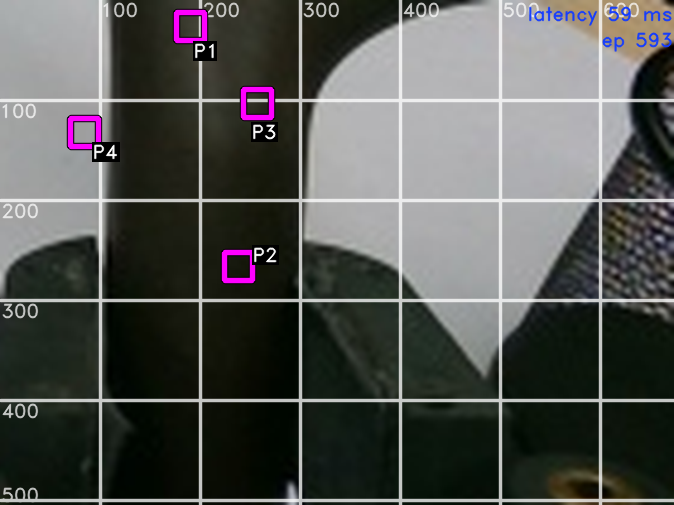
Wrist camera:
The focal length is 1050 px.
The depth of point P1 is 79 mm.
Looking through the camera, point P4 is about 336 mm away.
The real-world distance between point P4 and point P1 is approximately 267 mm.
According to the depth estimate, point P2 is 82 mm from the camera.
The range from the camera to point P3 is 80 mm.
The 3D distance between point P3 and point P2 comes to 13 mm.
